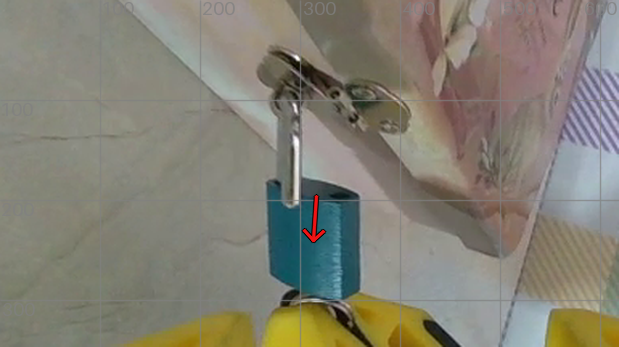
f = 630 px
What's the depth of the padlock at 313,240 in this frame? 143 mm
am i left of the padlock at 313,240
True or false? false
